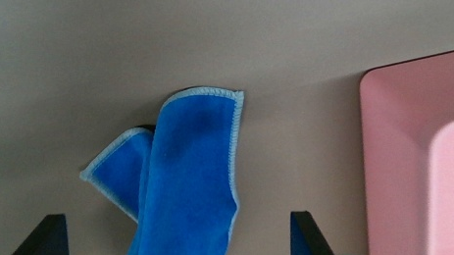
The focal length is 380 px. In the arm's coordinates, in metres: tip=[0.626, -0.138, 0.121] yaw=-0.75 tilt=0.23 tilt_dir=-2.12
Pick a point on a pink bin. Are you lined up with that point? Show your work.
Pink bin: pixel (439, 113)
Spot straight below the gripper: (180, 107)
Offset right in the picture ≈ 0.142 m
Offset up in the picture ≈ 0.023 m
Picture right, in the arm's axes = (cos(yaw), sin(yaw)) = (cos(-0.75), sin(-0.75)) = (0.732, -0.682)
Picture up, in the arm's axes = (-sin(yaw), cos(yaw)) = (0.682, 0.732)
Move = offset right · picture right + offset up · picture up = 0.142 · (0.732, -0.682) + 0.023 · (0.682, 0.732) = (0.120, -0.080) m
New position = tip + move = (0.626, -0.138) + (0.120, -0.080) = (0.746, -0.218) m
Distance to move = √(0.120² + (-0.080)²) = 0.144 m
Lined up (within 0.02 m)? 0.144 ≥ 0.02, so no
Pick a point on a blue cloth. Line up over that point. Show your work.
Blue cloth: pixel (169, 177)
Spot straight below the gripper: (180, 107)
Offset right in the picture ≈ -0.010 m
Offset up in the picture ≈ -0.045 m
Picture right, in the arm's axes = (cos(yaw), sin(yaw)) = (cos(-0.75), sin(-0.75)) = (0.732, -0.682)
Picture up, in the arm's axes = (-sin(yaw), cos(yaw)) = (0.682, 0.732)
Move = offset right · picture right + offset up · picture up = -0.010 · (0.732, -0.682) + (-0.045) · (0.682, 0.732) = (-0.038, -0.026) m
New position = tip + move = (0.626, -0.138) + (-0.038, -0.026) = (0.588, -0.164) m
Distance to move = √((-0.038)² + (-0.026)²) = 0.046 m
Lined up to begin with (within 0.02 m)? 0.046 ≥ 0.02, so no
